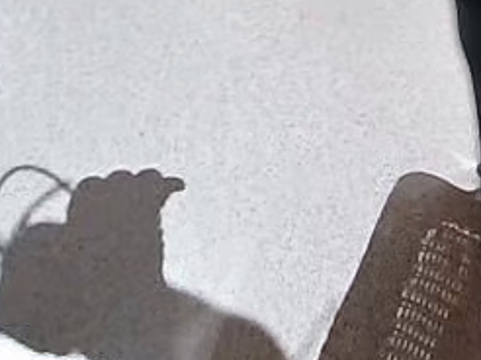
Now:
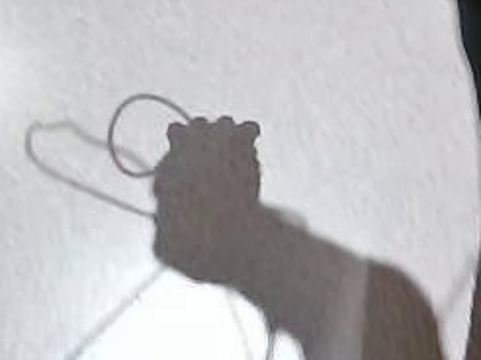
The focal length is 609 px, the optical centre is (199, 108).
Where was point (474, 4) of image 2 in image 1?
on the gripper
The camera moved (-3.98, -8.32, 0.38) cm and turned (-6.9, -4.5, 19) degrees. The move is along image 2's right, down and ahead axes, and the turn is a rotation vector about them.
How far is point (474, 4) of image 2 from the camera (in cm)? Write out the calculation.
In image 1: it moves with the camera, so can't triangulate
Estimated depth ~ 6.8 cm
